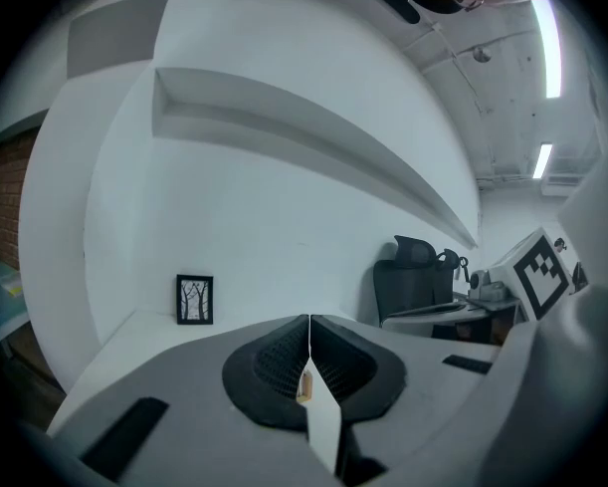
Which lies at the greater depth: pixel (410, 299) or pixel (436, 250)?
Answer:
pixel (436, 250)
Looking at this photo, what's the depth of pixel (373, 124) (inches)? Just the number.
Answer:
18.1
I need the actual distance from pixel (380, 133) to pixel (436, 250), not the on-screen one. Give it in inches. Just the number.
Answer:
50.3
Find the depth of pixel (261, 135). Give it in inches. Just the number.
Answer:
17.6
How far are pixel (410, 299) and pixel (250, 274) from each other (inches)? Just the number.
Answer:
32.9
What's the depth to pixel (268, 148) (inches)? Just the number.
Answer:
18.3
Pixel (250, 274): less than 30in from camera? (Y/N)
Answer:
Y
